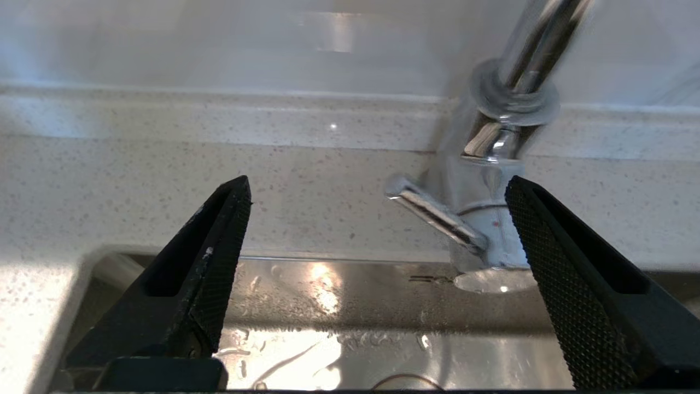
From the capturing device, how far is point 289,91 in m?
0.29

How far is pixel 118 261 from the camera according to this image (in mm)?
255

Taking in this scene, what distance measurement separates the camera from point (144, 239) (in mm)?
258

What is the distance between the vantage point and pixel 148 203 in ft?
0.92

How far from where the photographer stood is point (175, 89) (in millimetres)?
285

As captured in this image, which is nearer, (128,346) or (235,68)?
(128,346)

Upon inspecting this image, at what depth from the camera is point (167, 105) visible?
0.29 meters

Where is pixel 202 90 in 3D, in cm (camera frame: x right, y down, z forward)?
(-11.9, -9.0, 28.7)

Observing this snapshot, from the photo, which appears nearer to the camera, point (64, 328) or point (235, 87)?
point (64, 328)

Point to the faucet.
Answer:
(492,164)

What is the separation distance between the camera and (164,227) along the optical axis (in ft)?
0.88

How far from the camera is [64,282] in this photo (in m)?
0.24

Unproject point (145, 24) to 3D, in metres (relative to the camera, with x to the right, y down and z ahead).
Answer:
(-0.146, -0.126, 0.253)

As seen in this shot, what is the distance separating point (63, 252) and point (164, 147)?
0.11m

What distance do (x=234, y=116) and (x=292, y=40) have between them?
0.08m

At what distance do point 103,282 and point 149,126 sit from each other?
13.4 cm

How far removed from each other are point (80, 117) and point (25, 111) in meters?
0.04

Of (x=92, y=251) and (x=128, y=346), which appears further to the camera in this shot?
(x=92, y=251)
